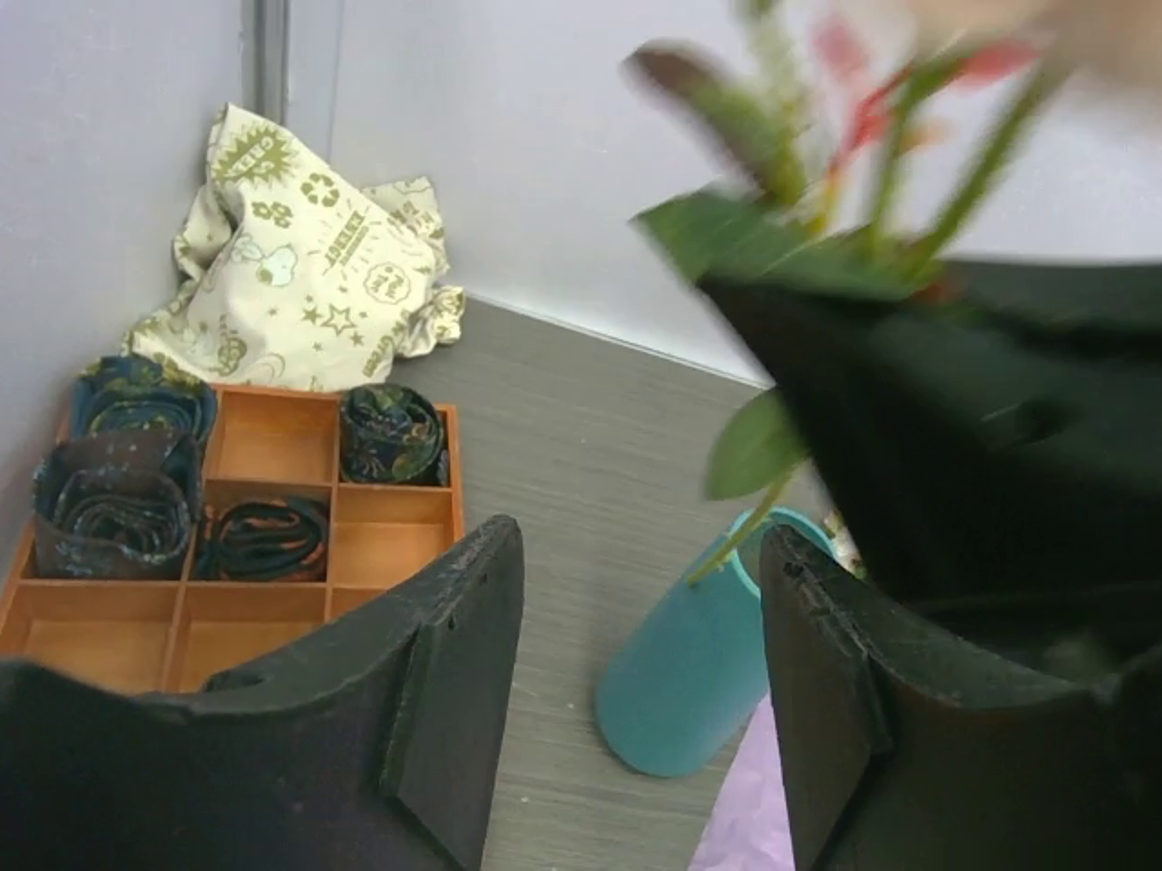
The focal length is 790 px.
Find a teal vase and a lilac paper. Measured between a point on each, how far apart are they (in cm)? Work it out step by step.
Teal vase: pixel (687, 679), depth ≈ 46.1 cm
Lilac paper: pixel (750, 826), depth ≈ 54.1 cm
Difference across the image ≈ 13.6 cm
Depth difference = 54.1 - 46.1 = 8.0 cm
Distance = √(difference across the image² + depth difference²) = √(13.6² + 8.0²) = 15.8 cm
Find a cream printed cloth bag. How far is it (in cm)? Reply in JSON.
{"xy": [313, 262], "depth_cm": 62.6}
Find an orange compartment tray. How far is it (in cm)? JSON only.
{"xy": [140, 636], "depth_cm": 48.4}
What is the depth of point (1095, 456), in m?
0.094
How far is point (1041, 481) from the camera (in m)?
0.100
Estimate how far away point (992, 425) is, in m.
0.106
